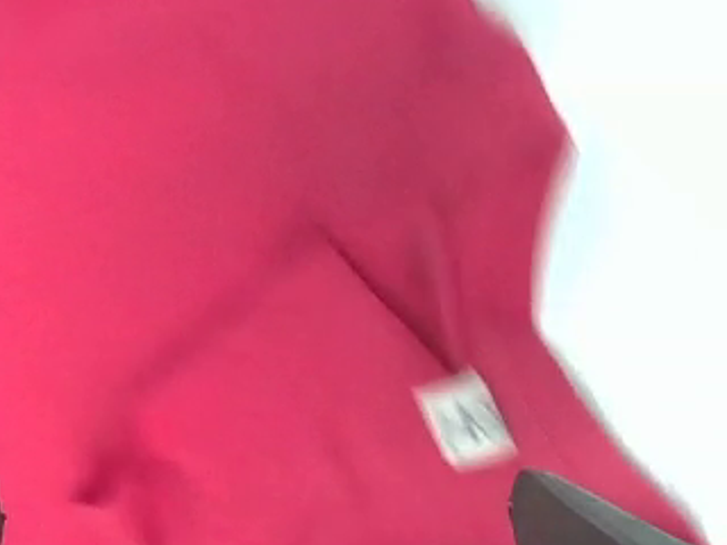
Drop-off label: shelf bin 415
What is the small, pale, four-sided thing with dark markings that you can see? A fabric tag or label
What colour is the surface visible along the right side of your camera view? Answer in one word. White
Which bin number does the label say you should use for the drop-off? The label says to use bin 415.
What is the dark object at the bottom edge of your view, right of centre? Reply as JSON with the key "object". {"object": "gripper finger"}
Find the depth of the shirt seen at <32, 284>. Depth: 35 cm.
